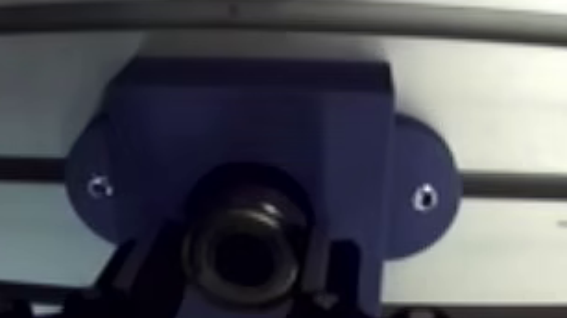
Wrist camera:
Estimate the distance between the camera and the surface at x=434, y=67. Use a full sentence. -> The camera sees the surface at x=434, y=67 at a depth of 19.6 cm.
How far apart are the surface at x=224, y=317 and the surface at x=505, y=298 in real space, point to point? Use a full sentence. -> The real-world distance between the surface at x=224, y=317 and the surface at x=505, y=298 is approximately 9.4 cm.
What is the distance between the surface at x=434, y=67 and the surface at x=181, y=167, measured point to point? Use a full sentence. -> The distance separating the surface at x=434, y=67 and the surface at x=181, y=167 is roughly 7.5 cm.
